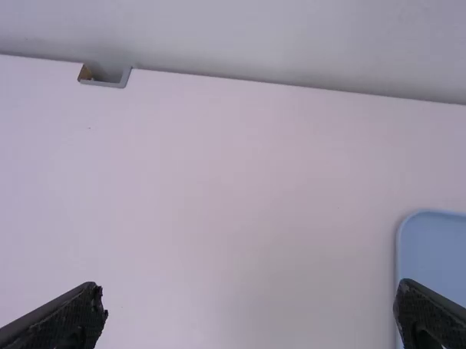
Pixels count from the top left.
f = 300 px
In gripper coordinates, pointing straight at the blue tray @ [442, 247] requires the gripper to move down.
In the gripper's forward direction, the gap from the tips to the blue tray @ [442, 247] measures 17.0 cm.
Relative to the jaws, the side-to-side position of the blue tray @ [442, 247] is 19.2 cm right.
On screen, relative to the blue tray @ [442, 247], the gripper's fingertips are lower.
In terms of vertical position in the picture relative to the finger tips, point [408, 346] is further down.
